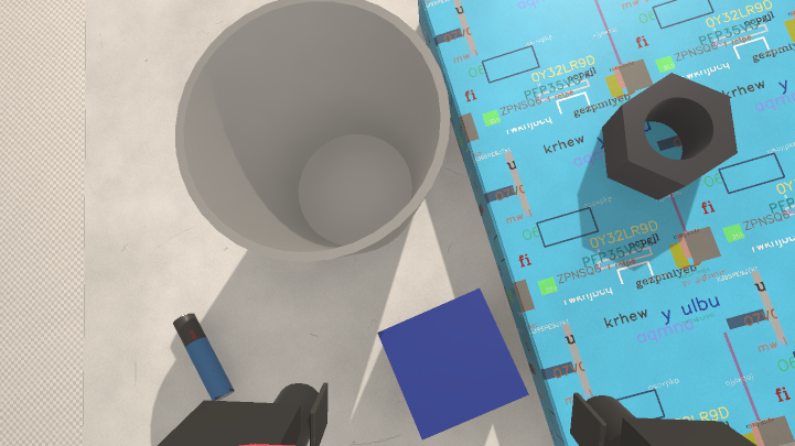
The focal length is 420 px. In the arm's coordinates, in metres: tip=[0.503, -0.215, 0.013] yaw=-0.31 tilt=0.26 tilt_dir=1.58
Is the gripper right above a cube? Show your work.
Cube: pixel (452, 363)
Spot straight below the gripper: (447, 387)
Error right in the picture ≈ 0.001 m
Error up in the picture ≈ 0.009 m
Picture right, in the arm's axes = (cos(yaw), sin(yaw)) = (cos(-0.31), sin(-0.31)) = (0.952, -0.305)
Picture up, in the arm's axes = (-sin(yaw), cos(yaw)) = (0.305, 0.952)
Move = error right × picture right + error up × picture up = 0.001 × (0.952, -0.305) + 0.009 × (0.305, 0.952) = (0.004, 0.008) m
Target = tip + move = (0.503, -0.215) + (0.004, 0.008) = (0.507, -0.207) m
Distance to move = √(0.004² + 0.008²) = 0.009 m
Lined up (within 0.02 m)? 0.009 < 0.02, so yes
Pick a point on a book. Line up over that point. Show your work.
Book: pixel (698, 261)
Spot straight below the gripper: (447, 387)
Error right in the picture ≈ 0.100 m
Error up in the picture ≈ 0.053 m
Picture right, in the arm's axes = (cos(yaw), sin(yaw)) = (cos(-0.31), sin(-0.31)) = (0.952, -0.305)
Picture up, in the arm's axes = (-sin(yaw), cos(yaw)) = (0.305, 0.952)
Move = error right × picture right + error up × picture up = 0.100 × (0.952, -0.305) + 0.053 × (0.305, 0.952) = (0.111, 0.020) m
Target = tip + move = (0.503, -0.215) + (0.111, 0.020) = (0.614, -0.195) m
Distance to move = √(0.111² + 0.020²) = 0.113 m
Already lined up (within 0.02 m)? 0.113 ≥ 0.02, so no
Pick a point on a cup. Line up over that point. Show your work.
Cup: pixel (312, 128)
Spot straight below the gripper: (447, 387)
Error right in the picture ≈ -0.066 m
Error up in the picture ≈ 0.112 m
Picture right, in the arm's axes = (cos(yaw), sin(yaw)) = (cos(-0.31), sin(-0.31)) = (0.952, -0.305)
Picture up, in the arm's axes = (-sin(yaw), cos(yaw)) = (0.305, 0.952)
Move = error right × picture right + error up × picture up = -0.066 × (0.952, -0.305) + 0.112 × (0.305, 0.952) = (-0.029, 0.127) m
Target = tip + move = (0.503, -0.215) + (-0.029, 0.127) = (0.474, -0.088) m
Distance to move = √((-0.029)² + 0.127²) = 0.130 m
Already lined up (within 0.02 m)? 0.130 ≥ 0.02, so no
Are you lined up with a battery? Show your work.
Battery: pixel (203, 357)
Spot straight below the gripper: (447, 387)
Error right in the picture ≈ -0.115 m
Error up in the picture ≈ 0.002 m
Picture right, in the arm's axes = (cos(yaw), sin(yaw)) = (cos(-0.31), sin(-0.31)) = (0.952, -0.305)
Picture up, in the arm's axes = (-sin(yaw), cos(yaw)) = (0.305, 0.952)
Move = error right × picture right + error up × picture up = -0.115 × (0.952, -0.305) + 0.002 × (0.305, 0.952) = (-0.109, 0.037) m
Target = tip + move = (0.503, -0.215) + (-0.109, 0.037) = (0.394, -0.178) m
Distance to move = √((-0.109)² + 0.037²) = 0.115 m
Lined up (within 0.02 m)? 0.115 ≥ 0.02, so no
